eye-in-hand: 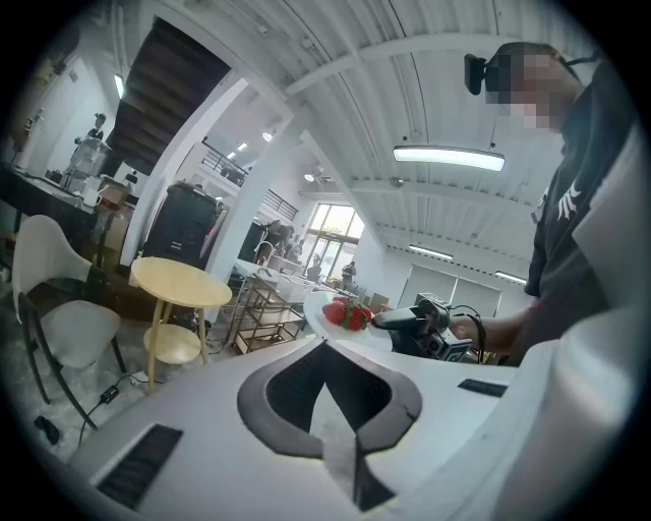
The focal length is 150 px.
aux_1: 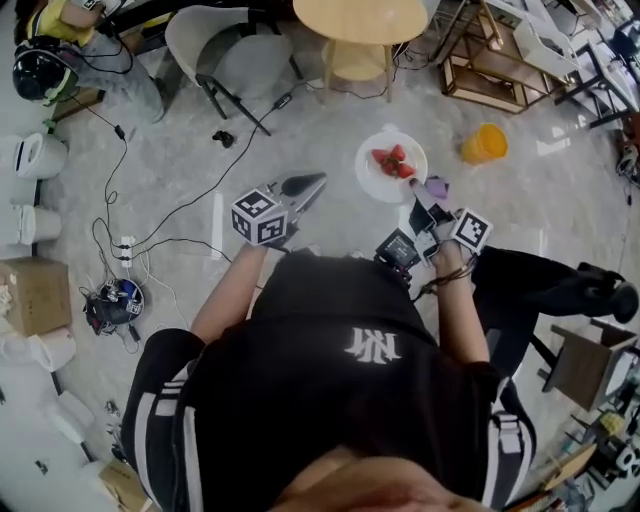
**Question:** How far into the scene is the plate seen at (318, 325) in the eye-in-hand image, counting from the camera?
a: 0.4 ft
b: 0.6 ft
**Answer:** b

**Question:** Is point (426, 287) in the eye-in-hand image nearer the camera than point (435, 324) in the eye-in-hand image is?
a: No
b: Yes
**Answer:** a

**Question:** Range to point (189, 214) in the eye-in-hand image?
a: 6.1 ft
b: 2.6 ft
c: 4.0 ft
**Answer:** c

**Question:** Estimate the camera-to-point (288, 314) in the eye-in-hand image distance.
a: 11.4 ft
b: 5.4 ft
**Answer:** b

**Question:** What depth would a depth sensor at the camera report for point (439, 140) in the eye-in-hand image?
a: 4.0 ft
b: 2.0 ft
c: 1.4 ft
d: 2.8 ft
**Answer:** a

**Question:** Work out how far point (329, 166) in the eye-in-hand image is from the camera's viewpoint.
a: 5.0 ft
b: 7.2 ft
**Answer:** b

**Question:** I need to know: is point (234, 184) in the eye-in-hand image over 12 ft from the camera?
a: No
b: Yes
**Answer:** b

